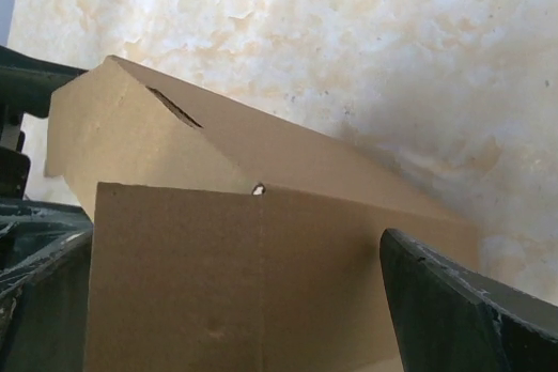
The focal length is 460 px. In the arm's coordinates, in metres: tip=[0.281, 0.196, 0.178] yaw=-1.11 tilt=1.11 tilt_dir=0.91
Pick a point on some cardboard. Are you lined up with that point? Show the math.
Cardboard: pixel (242, 208)
Spot straight below the gripper: (428, 225)
Error right in the picture ≈ 0.027 m (measured in the arm's xy plane; from this camera angle, the point appears left of the landing spot)
Error up in the picture ≈ 0.010 m
Picture right, in the arm's axes = (cos(yaw), sin(yaw)) = (cos(-1.11), sin(-1.11)) = (0.445, -0.896)
Picture up, in the arm's axes = (-sin(yaw), cos(yaw)) = (0.896, 0.445)
Move = error right × picture right + error up × picture up = 0.027 × (0.445, -0.896) + 0.010 × (0.896, 0.445) = (0.021, -0.020) m
New position = tip + move = (0.281, 0.196) + (0.021, -0.020) = (0.302, 0.176) m
Distance to move = √(0.021² + (-0.020)²) = 0.029 m
Lined up (within 0.02 m)? 0.029 ≥ 0.02, so no
